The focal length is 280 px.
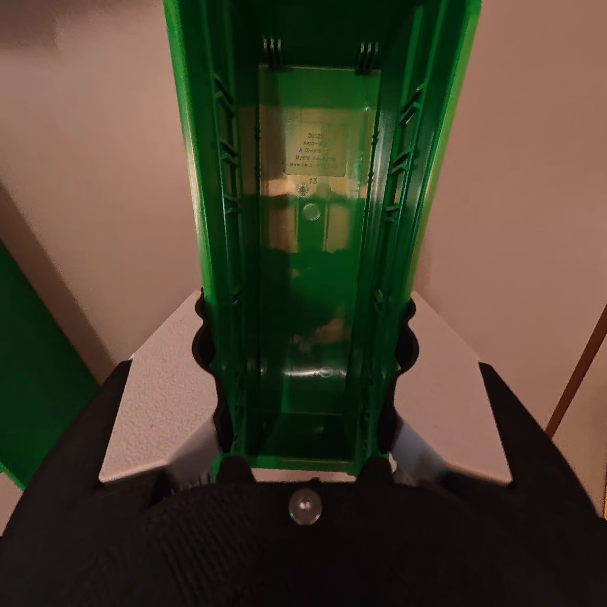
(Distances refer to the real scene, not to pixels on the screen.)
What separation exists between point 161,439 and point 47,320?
0.867 ft

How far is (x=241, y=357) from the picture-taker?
0.165 m

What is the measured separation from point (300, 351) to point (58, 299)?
0.715ft

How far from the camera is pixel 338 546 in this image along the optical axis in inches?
1.72

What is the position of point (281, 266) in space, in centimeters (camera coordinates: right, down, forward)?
(-1.6, -2.6, 19.6)

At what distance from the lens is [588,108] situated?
200 millimetres

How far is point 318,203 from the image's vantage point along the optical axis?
7.26 inches

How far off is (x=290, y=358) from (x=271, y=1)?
19.9 centimetres

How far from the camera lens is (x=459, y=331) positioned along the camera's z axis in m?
0.267

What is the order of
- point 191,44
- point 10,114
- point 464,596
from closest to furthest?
point 464,596, point 191,44, point 10,114

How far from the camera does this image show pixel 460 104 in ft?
0.649

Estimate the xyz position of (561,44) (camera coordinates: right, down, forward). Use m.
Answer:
(0.169, -0.169, 0.186)

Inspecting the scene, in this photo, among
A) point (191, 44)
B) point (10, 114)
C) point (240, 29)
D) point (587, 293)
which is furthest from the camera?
point (587, 293)

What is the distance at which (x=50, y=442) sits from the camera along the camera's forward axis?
0.215 meters

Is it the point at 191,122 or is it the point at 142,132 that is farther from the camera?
the point at 142,132

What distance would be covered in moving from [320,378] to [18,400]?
0.722 ft

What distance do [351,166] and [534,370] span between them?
0.281 m

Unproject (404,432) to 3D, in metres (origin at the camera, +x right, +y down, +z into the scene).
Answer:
(0.024, 0.031, 0.067)

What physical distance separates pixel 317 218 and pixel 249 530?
0.171 metres

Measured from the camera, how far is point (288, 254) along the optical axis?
19.4 cm

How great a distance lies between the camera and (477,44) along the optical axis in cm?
18.6

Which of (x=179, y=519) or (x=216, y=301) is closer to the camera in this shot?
(x=179, y=519)

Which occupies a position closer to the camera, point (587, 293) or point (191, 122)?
point (191, 122)
